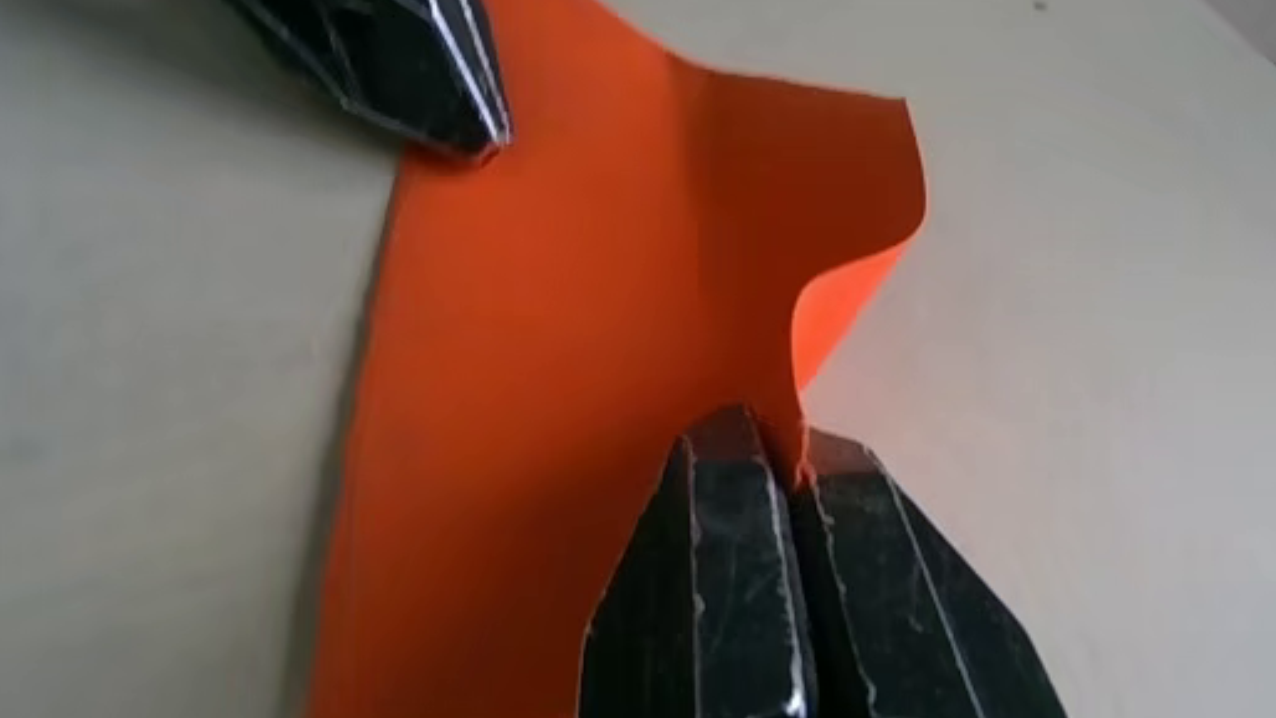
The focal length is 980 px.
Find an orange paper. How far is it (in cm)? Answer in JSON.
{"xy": [683, 229], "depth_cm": 13.3}
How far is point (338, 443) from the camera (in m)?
0.099
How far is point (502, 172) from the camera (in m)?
0.131
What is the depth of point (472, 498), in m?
0.102
